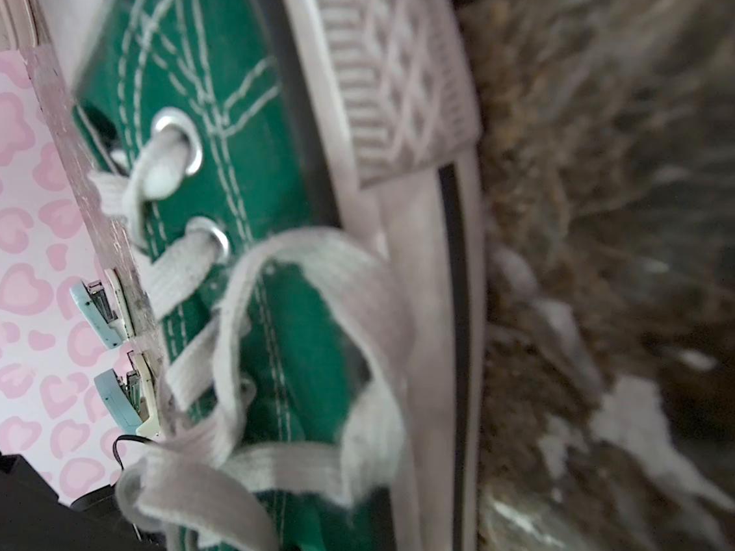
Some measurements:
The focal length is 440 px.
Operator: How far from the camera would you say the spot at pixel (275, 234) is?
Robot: 6.7cm.
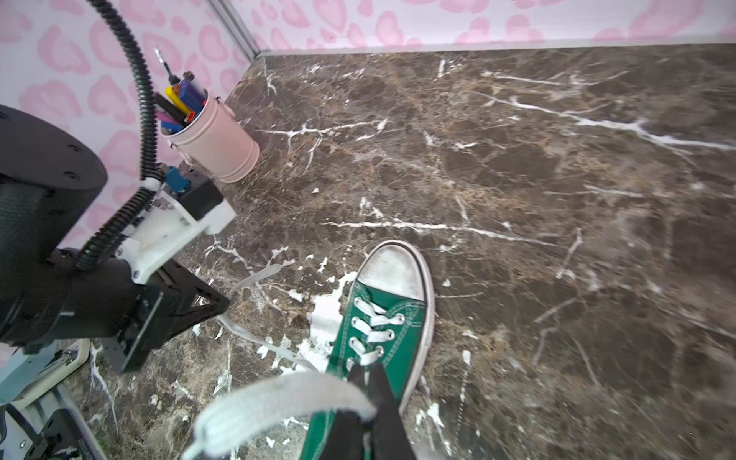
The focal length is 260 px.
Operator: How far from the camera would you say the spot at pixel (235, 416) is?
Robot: 6.8cm.
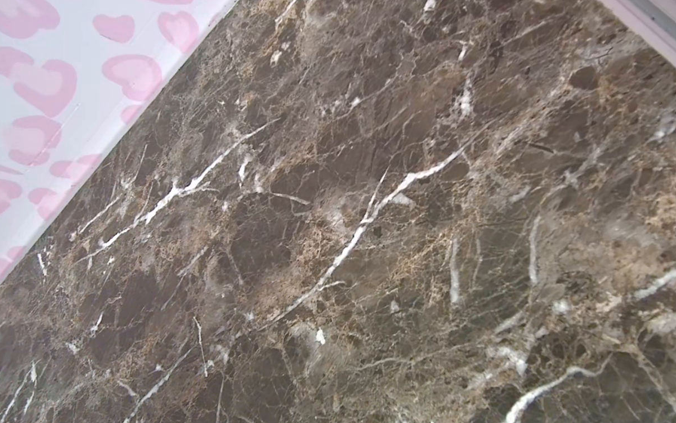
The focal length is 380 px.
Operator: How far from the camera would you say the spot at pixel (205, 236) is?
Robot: 39.2cm.
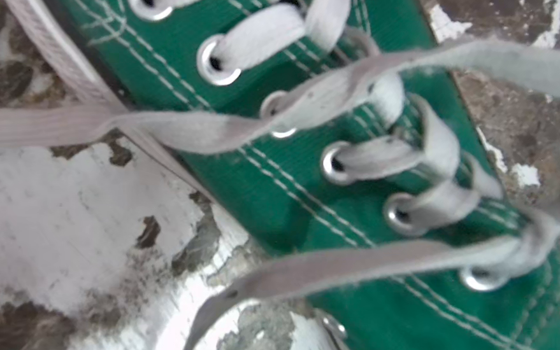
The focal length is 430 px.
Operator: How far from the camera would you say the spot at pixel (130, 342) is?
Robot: 12.6cm.
